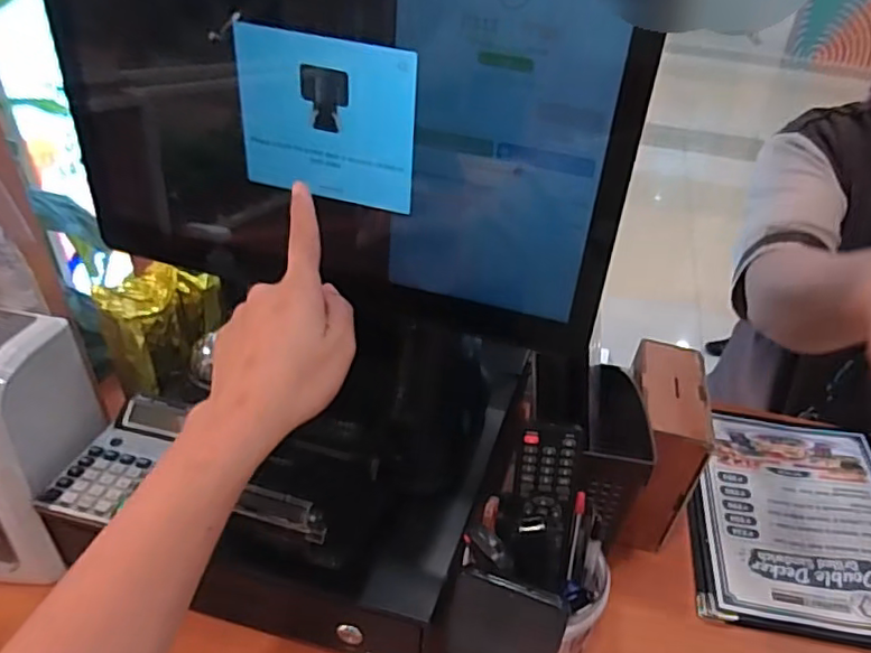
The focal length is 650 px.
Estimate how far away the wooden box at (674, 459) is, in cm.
66.5
